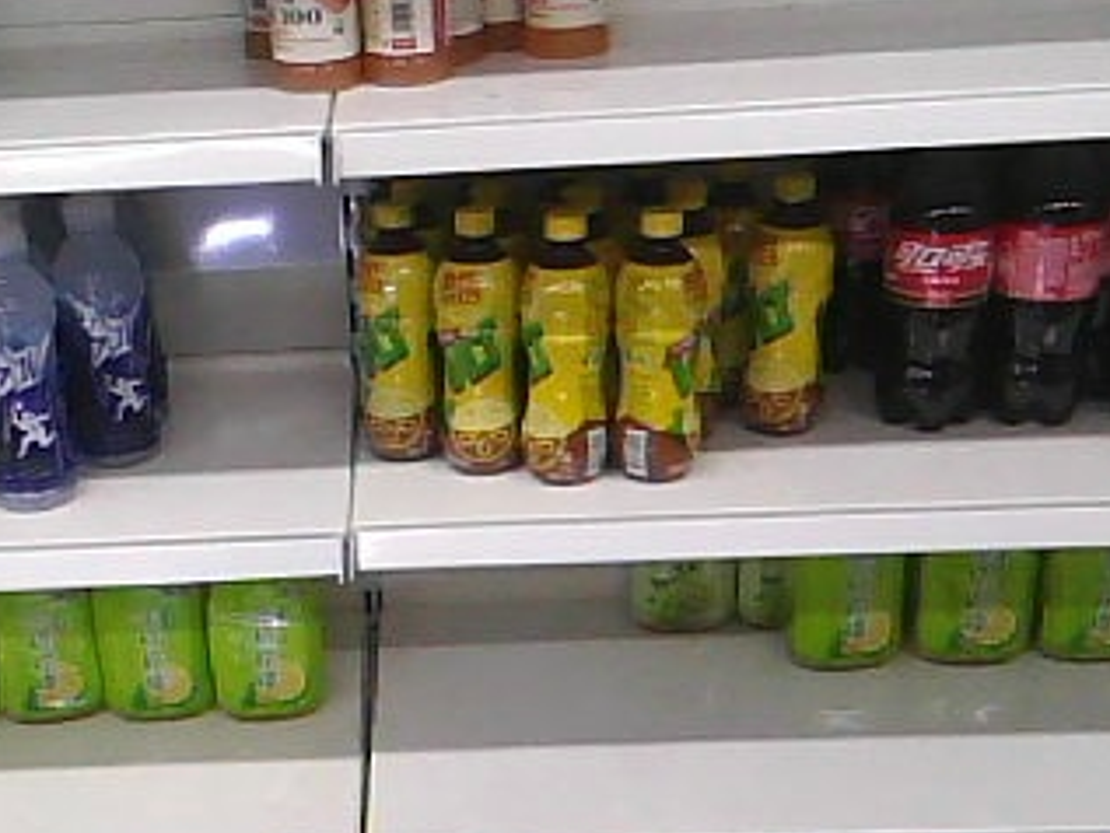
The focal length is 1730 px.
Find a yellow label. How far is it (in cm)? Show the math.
Pixel: (390, 281)
Edge pixels: (392, 255), (401, 419)
Apparent span = √((401 - 392)² + (419 - 255)²) = 164 px
Actual span ≈ 13.1 cm
Distance = focal length · actual span / apparent span = 1730 · 13.1 / 164 = 138.2 cm
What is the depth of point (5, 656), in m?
1.508
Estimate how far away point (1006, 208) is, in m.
1.307
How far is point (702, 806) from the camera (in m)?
1.374
